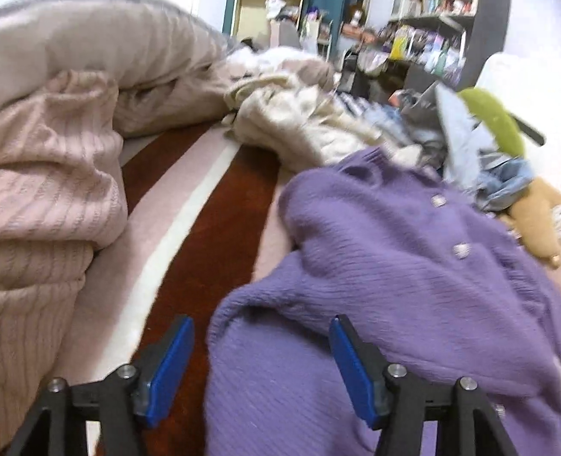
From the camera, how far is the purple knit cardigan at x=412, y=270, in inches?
approximately 7.0 inches
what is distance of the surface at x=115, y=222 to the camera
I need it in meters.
approximately 0.187 meters
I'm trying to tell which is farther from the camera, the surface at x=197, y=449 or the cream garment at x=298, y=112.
the cream garment at x=298, y=112
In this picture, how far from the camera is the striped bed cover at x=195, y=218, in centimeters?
approximately 27.4 centimeters
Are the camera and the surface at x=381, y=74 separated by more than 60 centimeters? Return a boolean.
true
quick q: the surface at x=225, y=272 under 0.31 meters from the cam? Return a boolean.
true
